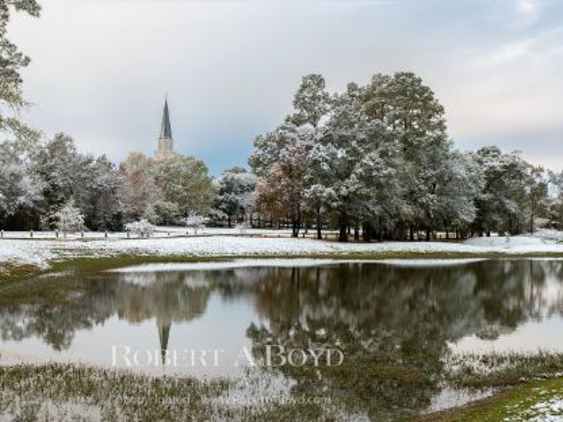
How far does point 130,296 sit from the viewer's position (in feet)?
89.1

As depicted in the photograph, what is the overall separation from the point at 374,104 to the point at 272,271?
38.5 metres

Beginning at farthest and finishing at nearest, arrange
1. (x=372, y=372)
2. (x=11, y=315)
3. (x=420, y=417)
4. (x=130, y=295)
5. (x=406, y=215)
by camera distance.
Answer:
(x=406, y=215), (x=130, y=295), (x=11, y=315), (x=372, y=372), (x=420, y=417)

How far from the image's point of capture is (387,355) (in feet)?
53.5

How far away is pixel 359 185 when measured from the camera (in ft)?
207

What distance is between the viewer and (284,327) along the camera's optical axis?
801 inches

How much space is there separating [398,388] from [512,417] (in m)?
3.18

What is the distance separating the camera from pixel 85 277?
35.5 m

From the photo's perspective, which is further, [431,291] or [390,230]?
[390,230]

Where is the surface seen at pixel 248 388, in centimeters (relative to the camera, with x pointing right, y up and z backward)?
(-72, -385, -1251)

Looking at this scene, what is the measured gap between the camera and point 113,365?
14271 mm

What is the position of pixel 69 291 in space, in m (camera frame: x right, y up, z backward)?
(-10.90, -4.16, -28.97)

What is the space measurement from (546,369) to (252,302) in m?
13.7

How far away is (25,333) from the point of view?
18.3 meters

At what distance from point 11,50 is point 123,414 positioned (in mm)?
34663

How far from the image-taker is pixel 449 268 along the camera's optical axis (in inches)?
1874

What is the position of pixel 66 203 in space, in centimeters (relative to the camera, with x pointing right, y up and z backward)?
(-2941, 102, -7712)

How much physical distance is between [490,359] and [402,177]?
2145 inches

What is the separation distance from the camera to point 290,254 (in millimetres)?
56331

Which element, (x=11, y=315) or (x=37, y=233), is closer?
(x=11, y=315)

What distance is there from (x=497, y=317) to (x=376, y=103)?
52.5 m

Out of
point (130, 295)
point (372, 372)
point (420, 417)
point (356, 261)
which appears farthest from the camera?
point (356, 261)

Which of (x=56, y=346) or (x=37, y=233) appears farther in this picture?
(x=37, y=233)
